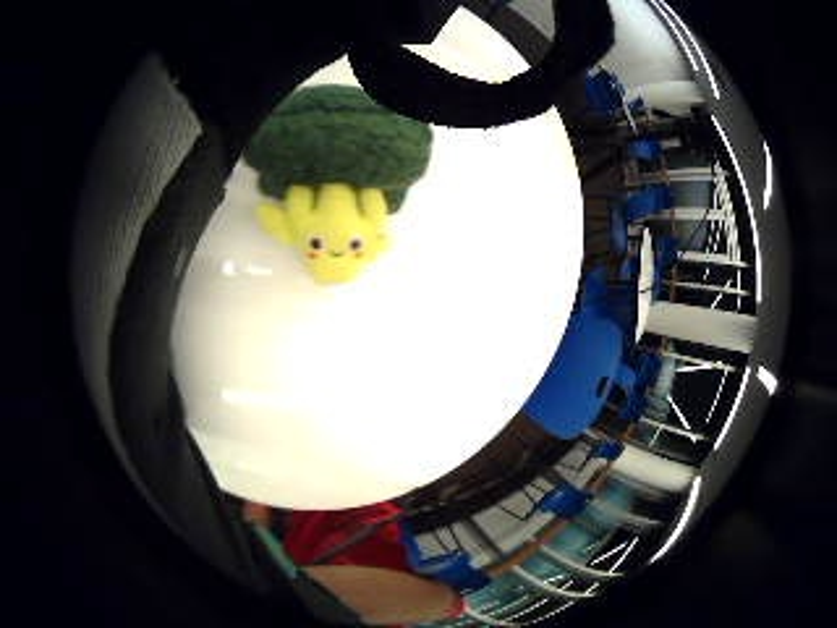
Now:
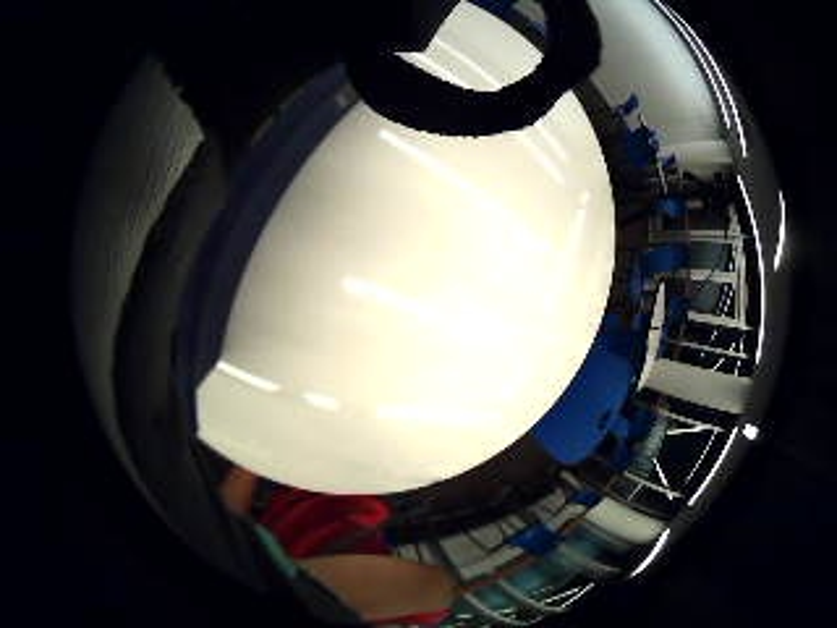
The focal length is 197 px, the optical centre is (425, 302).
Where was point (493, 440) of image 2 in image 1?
[469, 446]
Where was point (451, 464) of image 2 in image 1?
[427, 474]
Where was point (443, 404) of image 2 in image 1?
[392, 432]
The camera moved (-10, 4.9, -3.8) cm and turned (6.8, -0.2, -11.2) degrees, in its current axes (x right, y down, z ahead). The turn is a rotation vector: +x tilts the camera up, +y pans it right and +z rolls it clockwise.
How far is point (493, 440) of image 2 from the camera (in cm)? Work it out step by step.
In image 1: (469, 446)
Lens distortion: too large to triangulate
Estimated depth: about 30.3 cm
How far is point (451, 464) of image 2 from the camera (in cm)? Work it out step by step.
In image 1: (427, 474)
Lens distortion: too large to triangulate
Estimated depth: about 27.3 cm
